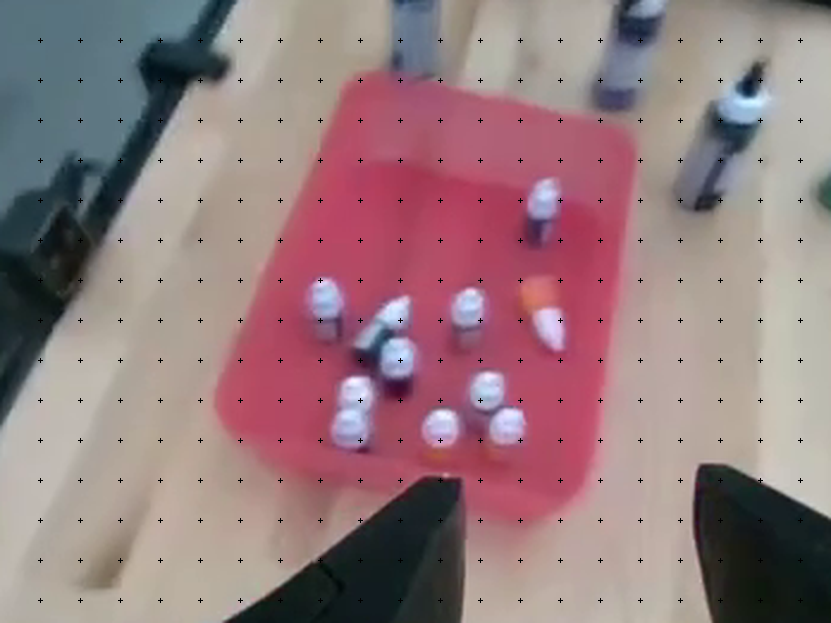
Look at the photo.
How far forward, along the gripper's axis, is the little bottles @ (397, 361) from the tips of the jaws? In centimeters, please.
30.9

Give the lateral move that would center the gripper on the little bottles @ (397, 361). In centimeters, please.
left by 7.2

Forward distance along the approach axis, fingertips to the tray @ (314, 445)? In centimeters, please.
28.5

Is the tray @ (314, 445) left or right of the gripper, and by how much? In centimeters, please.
left by 11.7

